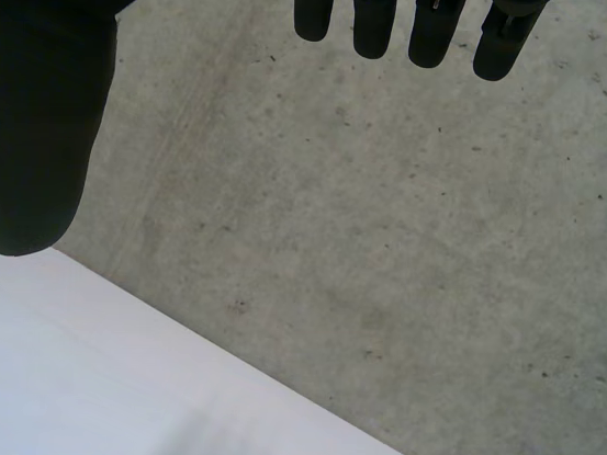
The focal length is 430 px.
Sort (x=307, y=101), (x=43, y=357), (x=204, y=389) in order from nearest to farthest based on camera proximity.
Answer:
(x=43, y=357) → (x=204, y=389) → (x=307, y=101)

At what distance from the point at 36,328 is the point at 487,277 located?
585 millimetres

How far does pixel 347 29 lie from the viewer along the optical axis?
0.620 m

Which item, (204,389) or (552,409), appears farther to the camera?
(552,409)

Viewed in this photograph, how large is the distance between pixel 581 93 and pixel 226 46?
0.510m

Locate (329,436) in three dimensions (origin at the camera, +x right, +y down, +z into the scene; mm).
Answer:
(36, 285, 598)

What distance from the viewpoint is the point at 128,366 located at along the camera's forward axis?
1.646ft

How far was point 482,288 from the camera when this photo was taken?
63.3 centimetres

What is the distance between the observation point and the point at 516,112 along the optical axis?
60.8 cm

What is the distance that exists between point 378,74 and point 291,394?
49.0 cm

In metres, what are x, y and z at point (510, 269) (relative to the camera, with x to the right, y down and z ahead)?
(0.296, 0.059, 0.626)

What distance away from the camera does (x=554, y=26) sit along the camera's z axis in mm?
593

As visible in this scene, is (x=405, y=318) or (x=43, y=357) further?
(x=405, y=318)

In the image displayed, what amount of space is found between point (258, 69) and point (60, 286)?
0.419 m

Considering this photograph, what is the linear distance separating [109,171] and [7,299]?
253mm

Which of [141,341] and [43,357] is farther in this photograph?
[141,341]

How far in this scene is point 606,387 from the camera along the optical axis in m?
0.627

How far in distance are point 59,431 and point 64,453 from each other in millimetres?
23

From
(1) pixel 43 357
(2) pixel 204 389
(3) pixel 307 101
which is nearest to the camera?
(1) pixel 43 357

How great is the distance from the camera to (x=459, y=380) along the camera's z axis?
647mm

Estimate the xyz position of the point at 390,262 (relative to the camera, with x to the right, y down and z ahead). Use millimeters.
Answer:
(127, 51, 642)

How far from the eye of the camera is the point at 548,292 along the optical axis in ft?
2.047

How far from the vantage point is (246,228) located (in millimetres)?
659
